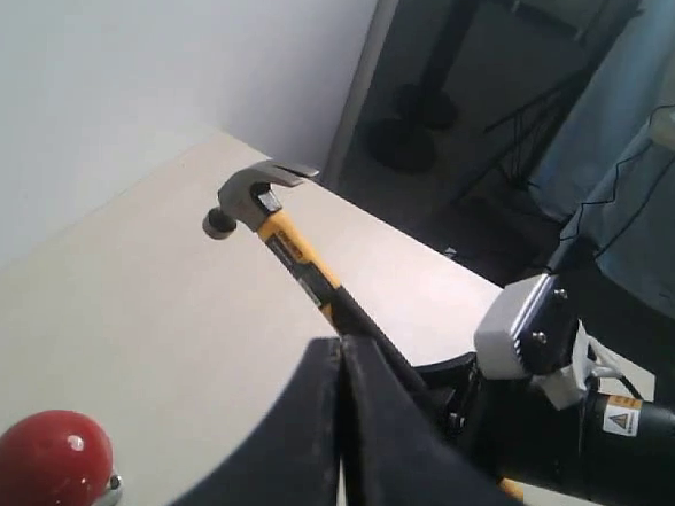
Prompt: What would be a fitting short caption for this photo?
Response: Robot hand holding a hammer

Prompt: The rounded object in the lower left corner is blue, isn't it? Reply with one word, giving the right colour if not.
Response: Red

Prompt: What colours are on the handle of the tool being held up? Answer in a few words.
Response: Yellow-orange and black

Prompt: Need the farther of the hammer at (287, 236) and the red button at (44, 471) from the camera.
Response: The red button

